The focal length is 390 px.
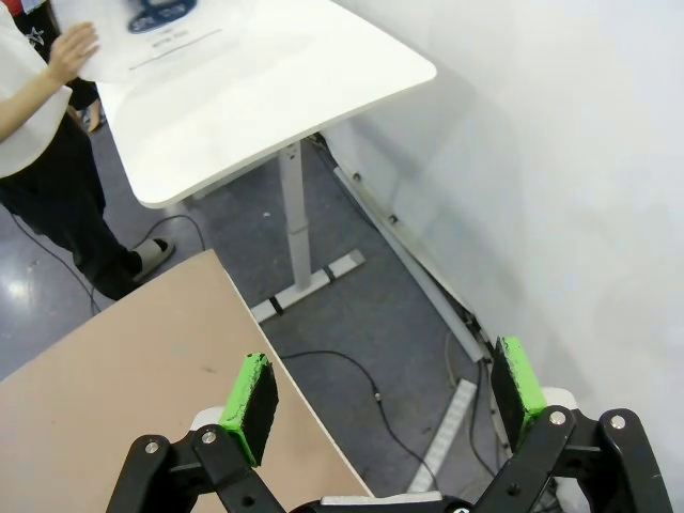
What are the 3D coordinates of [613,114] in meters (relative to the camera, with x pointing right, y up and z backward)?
(0.405, 0.225, -0.462)

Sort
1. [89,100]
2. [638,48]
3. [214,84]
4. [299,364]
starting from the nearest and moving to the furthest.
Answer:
[638,48] → [214,84] → [299,364] → [89,100]

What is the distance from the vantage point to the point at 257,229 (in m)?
1.468

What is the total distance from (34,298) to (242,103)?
1.350m

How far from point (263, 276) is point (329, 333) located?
328 millimetres

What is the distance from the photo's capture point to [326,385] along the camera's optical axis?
1.167 meters

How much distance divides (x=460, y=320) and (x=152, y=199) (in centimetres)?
102.0

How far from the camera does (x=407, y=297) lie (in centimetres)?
134.2

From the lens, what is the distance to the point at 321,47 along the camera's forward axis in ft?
2.078

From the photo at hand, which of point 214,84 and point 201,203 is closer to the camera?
point 214,84

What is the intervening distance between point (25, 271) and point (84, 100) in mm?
1006

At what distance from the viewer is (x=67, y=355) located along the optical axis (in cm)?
36.1

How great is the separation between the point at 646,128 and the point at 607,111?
0.229 feet

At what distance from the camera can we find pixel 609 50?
0.409 meters

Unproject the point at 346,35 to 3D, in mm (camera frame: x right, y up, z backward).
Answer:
(-1, 436, -658)

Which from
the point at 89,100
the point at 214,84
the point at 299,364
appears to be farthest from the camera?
the point at 89,100

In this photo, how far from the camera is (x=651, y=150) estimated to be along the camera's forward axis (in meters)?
0.429

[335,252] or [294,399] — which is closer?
[294,399]

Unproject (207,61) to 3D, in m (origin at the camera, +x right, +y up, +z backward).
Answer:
(-0.253, 0.365, -0.607)

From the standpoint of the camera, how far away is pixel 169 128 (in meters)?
0.529

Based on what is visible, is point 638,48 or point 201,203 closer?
point 638,48

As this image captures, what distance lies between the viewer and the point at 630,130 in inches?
17.67

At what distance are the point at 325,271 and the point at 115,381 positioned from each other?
3.315ft
